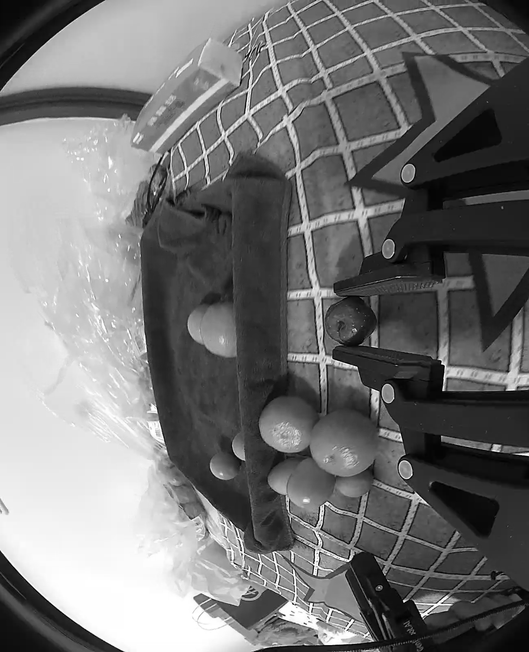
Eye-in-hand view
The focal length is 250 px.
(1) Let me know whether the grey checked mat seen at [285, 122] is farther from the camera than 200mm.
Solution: no
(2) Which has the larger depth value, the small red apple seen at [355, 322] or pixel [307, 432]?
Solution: pixel [307, 432]
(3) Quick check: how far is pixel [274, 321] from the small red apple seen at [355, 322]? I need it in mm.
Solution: approximately 71mm
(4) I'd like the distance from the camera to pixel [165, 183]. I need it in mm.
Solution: approximately 276mm
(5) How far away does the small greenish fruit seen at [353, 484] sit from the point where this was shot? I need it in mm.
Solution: approximately 127mm
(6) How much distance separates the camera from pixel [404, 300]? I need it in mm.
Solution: approximately 115mm
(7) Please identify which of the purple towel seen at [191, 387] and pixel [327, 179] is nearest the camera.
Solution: pixel [327, 179]
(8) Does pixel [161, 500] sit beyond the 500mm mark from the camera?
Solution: no
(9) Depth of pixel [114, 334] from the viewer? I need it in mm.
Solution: approximately 303mm
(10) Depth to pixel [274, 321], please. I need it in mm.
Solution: approximately 165mm
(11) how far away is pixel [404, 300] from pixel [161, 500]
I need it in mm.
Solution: approximately 474mm
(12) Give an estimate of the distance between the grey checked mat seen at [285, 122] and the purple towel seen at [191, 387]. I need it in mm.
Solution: approximately 292mm
